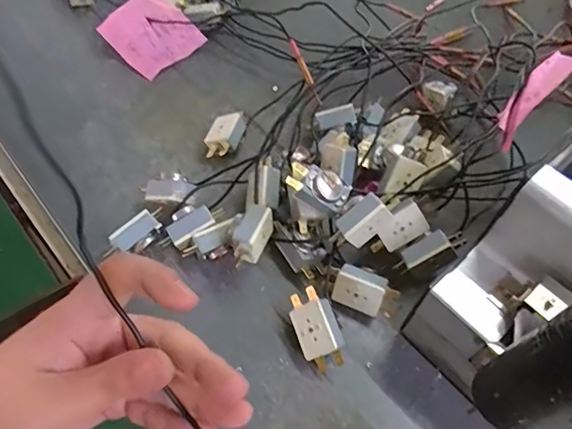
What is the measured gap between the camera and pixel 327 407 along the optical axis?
331 mm

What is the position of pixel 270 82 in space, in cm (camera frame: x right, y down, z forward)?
(-1.8, -15.2, 53.1)

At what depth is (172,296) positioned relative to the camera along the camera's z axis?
19.8cm

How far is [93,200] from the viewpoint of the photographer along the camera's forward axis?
41.9 centimetres

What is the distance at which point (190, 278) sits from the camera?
377mm

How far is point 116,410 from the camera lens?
0.242m

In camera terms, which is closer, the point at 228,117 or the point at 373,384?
the point at 373,384

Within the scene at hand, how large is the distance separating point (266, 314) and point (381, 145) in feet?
0.588

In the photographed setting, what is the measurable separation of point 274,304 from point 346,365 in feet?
0.240

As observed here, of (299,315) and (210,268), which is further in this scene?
(210,268)

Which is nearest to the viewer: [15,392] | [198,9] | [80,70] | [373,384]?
[15,392]

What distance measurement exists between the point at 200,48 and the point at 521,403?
0.482m

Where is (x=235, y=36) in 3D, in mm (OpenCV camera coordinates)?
(-58, -206, 534)

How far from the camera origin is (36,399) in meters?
0.207

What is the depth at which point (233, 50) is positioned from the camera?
534mm

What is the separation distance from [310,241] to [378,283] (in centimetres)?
6.3

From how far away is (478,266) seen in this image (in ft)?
1.027

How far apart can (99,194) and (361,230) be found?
9.52 inches

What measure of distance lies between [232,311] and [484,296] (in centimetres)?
18.6

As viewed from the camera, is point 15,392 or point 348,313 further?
point 348,313

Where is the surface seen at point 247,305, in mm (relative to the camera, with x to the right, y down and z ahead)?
(-31, 73, 371)

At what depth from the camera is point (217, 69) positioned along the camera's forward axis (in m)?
0.531

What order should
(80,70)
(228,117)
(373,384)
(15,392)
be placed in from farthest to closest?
(80,70) > (228,117) > (373,384) > (15,392)
